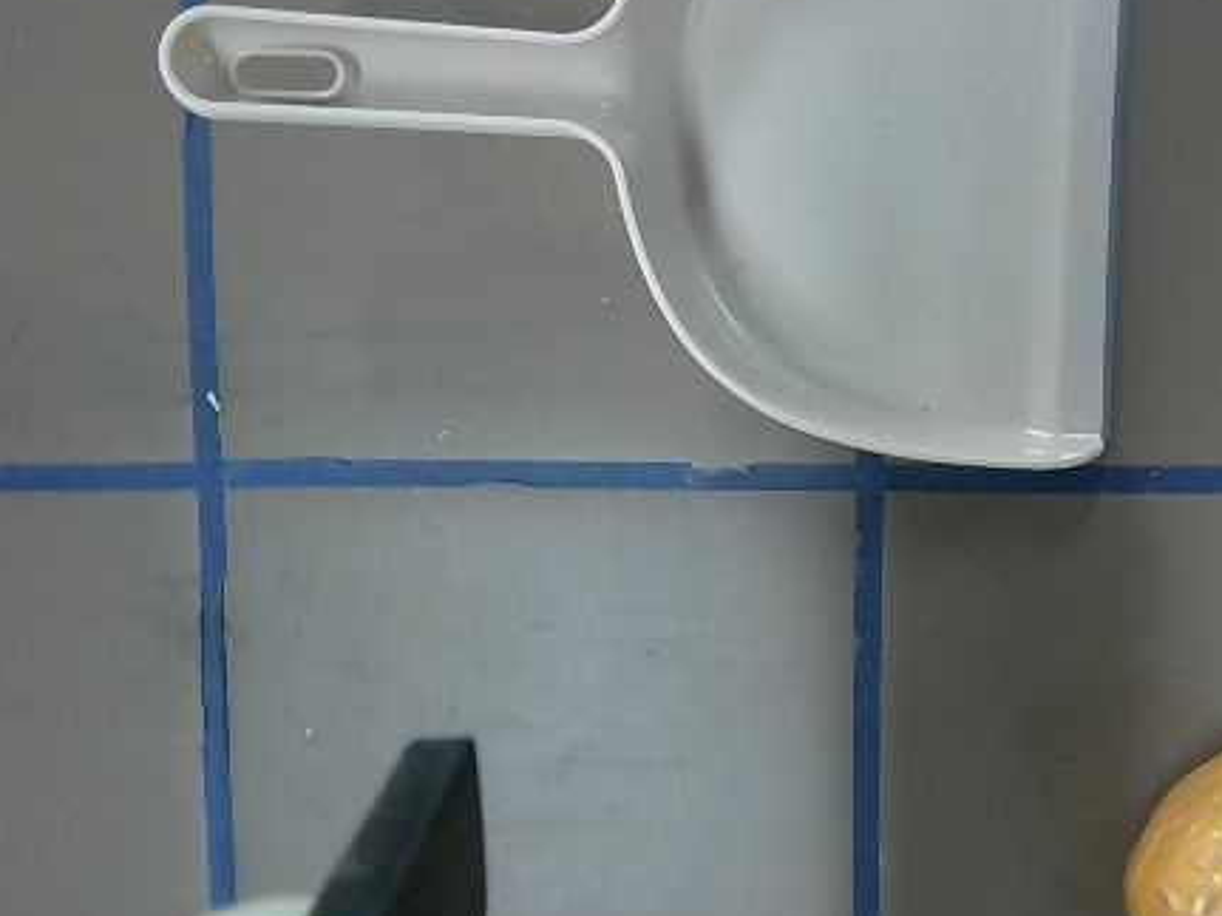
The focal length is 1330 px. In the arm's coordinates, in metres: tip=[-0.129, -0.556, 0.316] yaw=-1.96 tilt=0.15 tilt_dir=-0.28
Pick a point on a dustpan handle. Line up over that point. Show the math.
Dustpan handle: at (233, 60)
Where the gripper would land: (851, 509)
Offset right in the image ≈ -0.178 m
Offset up in the image ≈ 0.142 m
Image right, in the arm's axes = (cos(yaw), sin(yaw)) = (cos(-1.96), sin(-1.96)) = (-0.379, -0.925)
Image up, in the arm's axes = (-sin(yaw), cos(yaw)) = (0.925, -0.379)
Move = offset right × image right + offset up × image up = -0.178 × (-0.379, -0.925) + 0.142 × (0.925, -0.379) = (0.199, 0.111) m
Goal = tip + move = (-0.129, -0.556) + (0.199, 0.111) = (0.070, -0.445) m
Distance to move = √(0.199² + 0.111²) = 0.228 m
Lined up before the move (within 0.02 m)? 0.228 ≥ 0.02, so no
